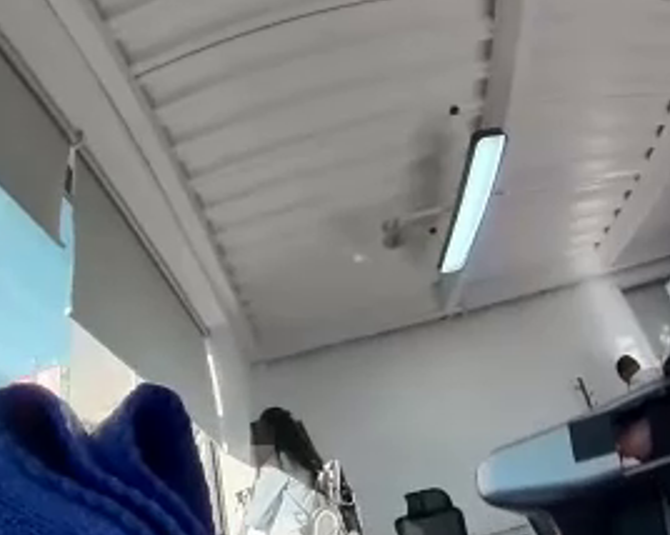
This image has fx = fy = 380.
[request] Which is farther away in this picture, the surface at column 73, row 141 or the surface at column 478, row 223?
[reply] The surface at column 478, row 223.
[request] depth from camera for the surface at column 486, row 253
No need to be exact.
[reply] About 3.7 m.
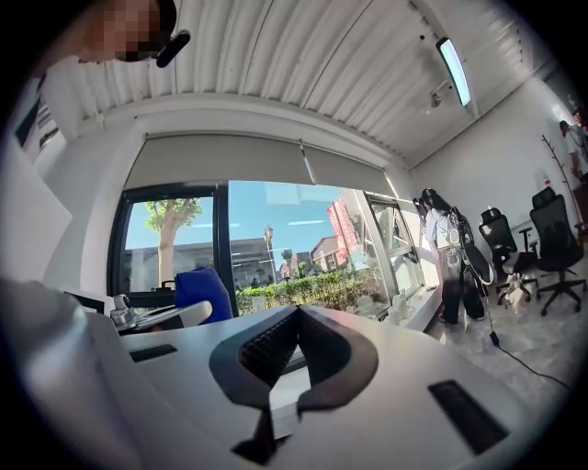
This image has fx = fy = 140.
[request] Which is farther away in this picture, the surface at column 299, row 170 or the surface at column 237, row 218?
[reply] The surface at column 299, row 170.
[request] depth from camera for the surface at column 420, row 252
No need to be exact.
[reply] About 1.8 m.
